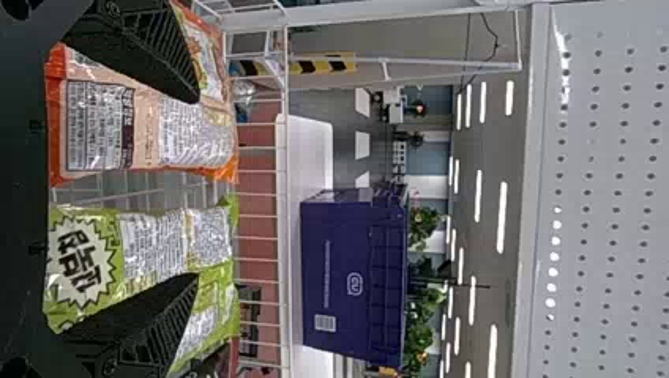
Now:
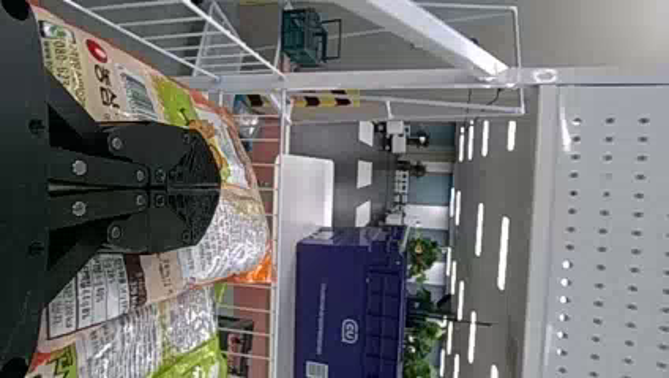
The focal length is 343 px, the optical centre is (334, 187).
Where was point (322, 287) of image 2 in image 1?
[327, 244]
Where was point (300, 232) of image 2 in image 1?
[303, 193]
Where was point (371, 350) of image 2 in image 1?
[376, 300]
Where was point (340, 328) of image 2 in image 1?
[345, 281]
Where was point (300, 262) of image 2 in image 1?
[304, 223]
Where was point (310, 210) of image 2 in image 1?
[310, 172]
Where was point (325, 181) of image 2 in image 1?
[325, 144]
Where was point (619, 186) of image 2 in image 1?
[607, 98]
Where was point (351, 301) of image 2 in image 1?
[355, 256]
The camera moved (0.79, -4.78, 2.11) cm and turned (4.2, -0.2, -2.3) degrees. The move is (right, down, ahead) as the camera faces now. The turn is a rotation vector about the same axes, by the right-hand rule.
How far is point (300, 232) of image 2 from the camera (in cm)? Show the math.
Match in image 1: (303, 193)
Lens distortion: small
Corrected for the turn = (303, 193) rotated by (-4.2, 0.2, 2.3) degrees = (303, 217)
Parallax in y = 217 − 232 = -15 px
Pixels from centre = 217 − 187 = 30 px
Depth = (focal length × move down − pixels from centre × move ahead) / parallax = (343 × (-4.78) − 30 × 2.11) / (-15) = (-1639.54 − 63.3) / (-15) = -1702.84 / (-15) = 113.5 cm
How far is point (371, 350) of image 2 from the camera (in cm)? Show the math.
Match in image 1: (376, 300)
Lens distortion: small
Corrected for the turn = (376, 300) rotated by (-4.2, 0.2, 2.3) degrees = (373, 330)
Parallax in y = 330 − 350 = -20 px
Pixels from centre = 330 − 187 = 143 px
Depth = (focal length × move down − pixels from centre × move ahead) / parallax = (343 × (-4.78) − 143 × 2.11) / (-20) = (-1639.54 − 301.73) / (-20) = -1941.27 / (-20) = 97.1 cm
